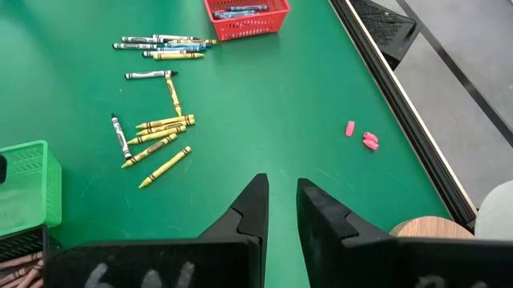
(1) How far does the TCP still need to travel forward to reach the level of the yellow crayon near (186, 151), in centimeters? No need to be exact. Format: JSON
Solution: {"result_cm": 27}
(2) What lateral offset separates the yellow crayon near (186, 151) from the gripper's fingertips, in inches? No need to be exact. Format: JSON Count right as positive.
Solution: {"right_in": -5}
